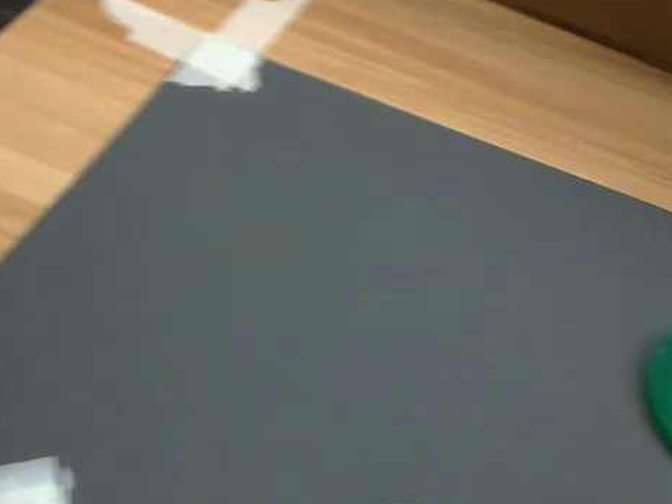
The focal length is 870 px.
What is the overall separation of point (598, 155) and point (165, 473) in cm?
29.9

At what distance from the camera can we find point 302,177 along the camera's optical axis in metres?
0.441

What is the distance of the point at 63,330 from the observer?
0.360 meters

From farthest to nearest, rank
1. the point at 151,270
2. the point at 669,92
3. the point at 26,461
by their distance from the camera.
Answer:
1. the point at 669,92
2. the point at 151,270
3. the point at 26,461

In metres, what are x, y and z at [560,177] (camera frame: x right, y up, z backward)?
(0.121, 0.040, -0.473)

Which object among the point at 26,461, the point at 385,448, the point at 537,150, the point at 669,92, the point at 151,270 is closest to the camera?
the point at 26,461

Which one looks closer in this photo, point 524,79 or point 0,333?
point 0,333

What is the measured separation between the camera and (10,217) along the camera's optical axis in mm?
394

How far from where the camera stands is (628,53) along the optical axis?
562 mm

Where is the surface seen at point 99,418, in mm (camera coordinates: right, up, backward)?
(-91, -64, -337)

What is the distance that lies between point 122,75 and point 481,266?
218 mm

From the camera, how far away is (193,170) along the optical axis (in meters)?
0.432

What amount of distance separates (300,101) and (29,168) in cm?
14.9

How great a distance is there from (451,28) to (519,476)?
306 mm

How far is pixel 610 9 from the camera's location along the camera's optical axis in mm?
548

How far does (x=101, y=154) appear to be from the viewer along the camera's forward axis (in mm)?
429

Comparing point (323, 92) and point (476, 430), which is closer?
point (476, 430)

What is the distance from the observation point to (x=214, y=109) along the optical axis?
0.464 metres

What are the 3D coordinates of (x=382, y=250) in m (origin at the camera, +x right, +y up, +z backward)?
(0.022, 0.001, -0.418)

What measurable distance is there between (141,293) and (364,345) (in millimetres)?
99

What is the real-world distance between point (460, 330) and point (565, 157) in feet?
0.479

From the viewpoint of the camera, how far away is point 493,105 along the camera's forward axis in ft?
1.662

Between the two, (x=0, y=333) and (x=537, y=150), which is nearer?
(x=0, y=333)
